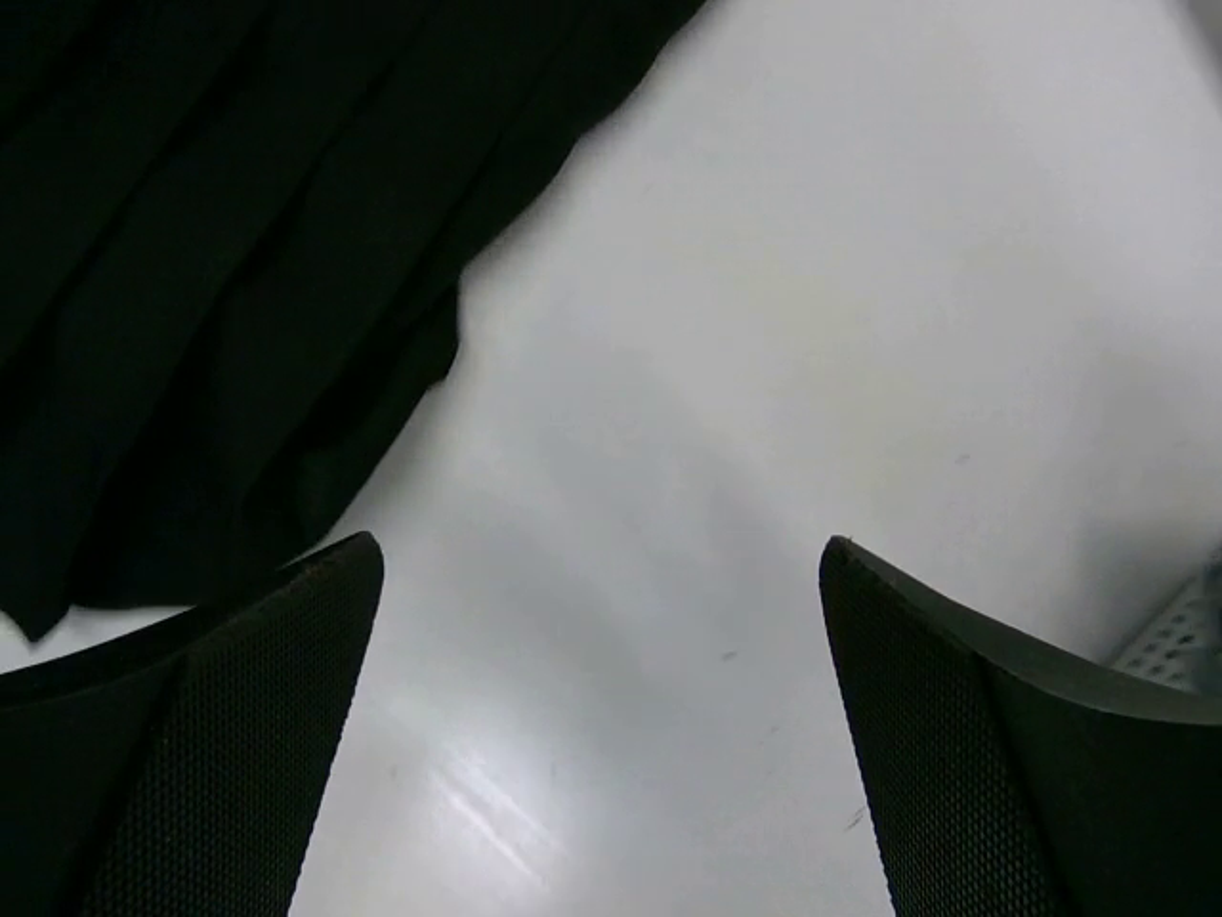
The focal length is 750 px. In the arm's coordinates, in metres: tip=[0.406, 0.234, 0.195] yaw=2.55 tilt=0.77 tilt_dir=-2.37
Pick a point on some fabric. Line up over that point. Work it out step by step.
Fabric: pixel (252, 191)
Spot straight below the gripper: (538, 449)
Gap right in the picture ≈ -0.098 m
Gap up in the picture ≈ 0.093 m
Picture right, in the arm's axes = (cos(yaw), sin(yaw)) = (cos(2.55), sin(2.55)) = (-0.830, 0.558)
Picture up, in the arm's axes = (-sin(yaw), cos(yaw)) = (-0.558, -0.830)
Move = gap right · picture right + gap up · picture up = -0.098 · (-0.830, 0.558) + 0.093 · (-0.558, -0.830) = (0.029, -0.132) m
New position = tip + move = (0.406, 0.234) + (0.029, -0.132) = (0.435, 0.102) m
Length of the move = √(0.029² + (-0.132)²) = 0.135 m
Lined up before moving (within 0.02 m)? 0.135 ≥ 0.02, so no
